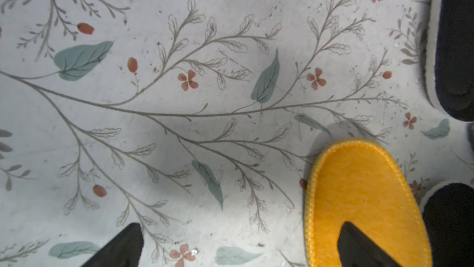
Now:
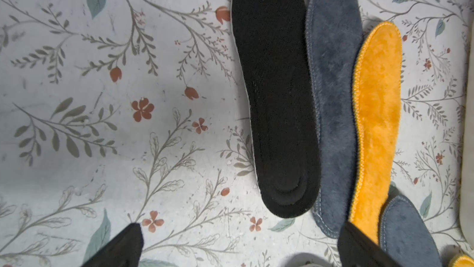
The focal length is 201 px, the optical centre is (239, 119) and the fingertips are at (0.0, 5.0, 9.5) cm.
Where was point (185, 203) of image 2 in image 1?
[348, 71]
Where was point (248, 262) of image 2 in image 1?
[395, 157]
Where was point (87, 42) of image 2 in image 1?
out of view
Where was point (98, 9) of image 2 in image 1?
out of view
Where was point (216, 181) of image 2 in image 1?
[380, 60]
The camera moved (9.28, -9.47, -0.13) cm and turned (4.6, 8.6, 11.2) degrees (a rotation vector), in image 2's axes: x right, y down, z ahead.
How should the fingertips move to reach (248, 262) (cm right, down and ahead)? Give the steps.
Match in image 1: (395, 157)
Lens distortion: small
With the camera's turn undone = (395, 157) rotated by (-4.6, -8.6, -11.2) degrees = (358, 144)
Parallax in y = 144 - 262 = -118 px
Pixels from centre = 144 - 119 = 25 px
Depth = (focal length * move down - pixels from centre * move ahead) / parallax = (201 * (-9.47) - 25 * (-0.13)) / (-118) = (-1903.47 - (-3.25)) / (-118) = -1900.22 / (-118) = 16.1 cm
Right of the camera: about 0.7 cm
Down from the camera: about 10.7 cm
From the fingertips = (right, down, depth) - fingertips = (0.7, 10.7, 16.1) - (0.0, 5.0, 9.5) = (0.7, 5.7, 6.6) cm
Between the fingers? no
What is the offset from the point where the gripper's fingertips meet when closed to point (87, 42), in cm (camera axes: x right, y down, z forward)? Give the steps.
Match in image 1: out of view, so can't triangulate
Depth by eye: about 14.9 cm
Right of the camera: about -11.3 cm
Down from the camera: about -5.3 cm
From the fingertips = (right, down, depth) - fingertips = (-11.3, -5.3, 14.9) - (0.0, 5.0, 9.5) = (-11.3, -10.3, 5.4) cm
Between the fingers? no
